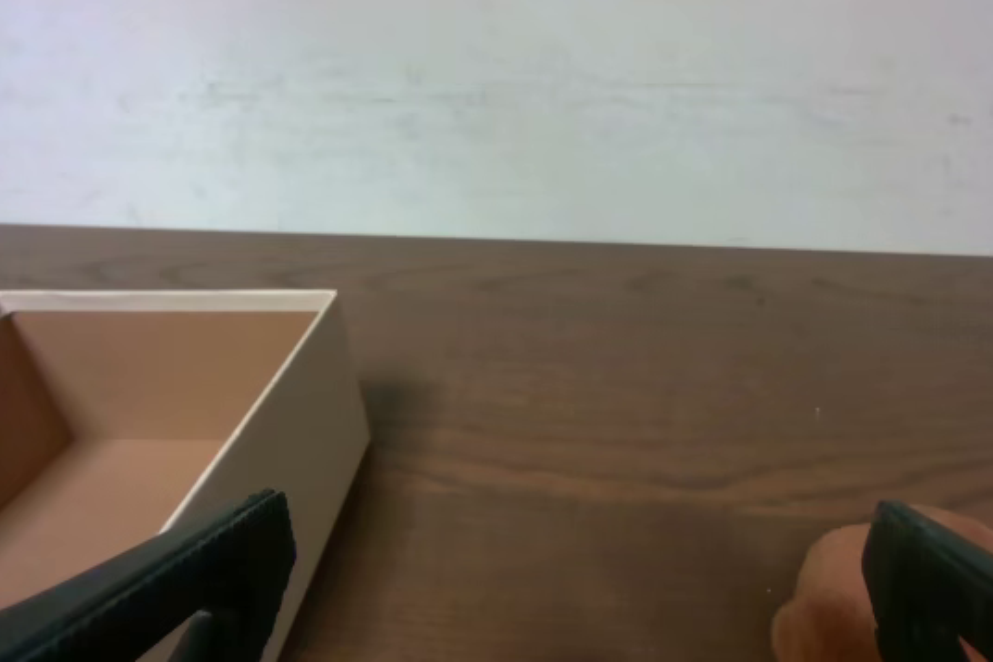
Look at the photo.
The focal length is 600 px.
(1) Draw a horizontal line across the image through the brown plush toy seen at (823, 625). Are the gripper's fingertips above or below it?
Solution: Above.
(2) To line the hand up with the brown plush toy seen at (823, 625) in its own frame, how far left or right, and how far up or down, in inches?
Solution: 3.5 in right; 4.4 in down.
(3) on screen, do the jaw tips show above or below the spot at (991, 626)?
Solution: Above.
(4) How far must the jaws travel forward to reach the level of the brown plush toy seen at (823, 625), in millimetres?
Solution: 76 mm.
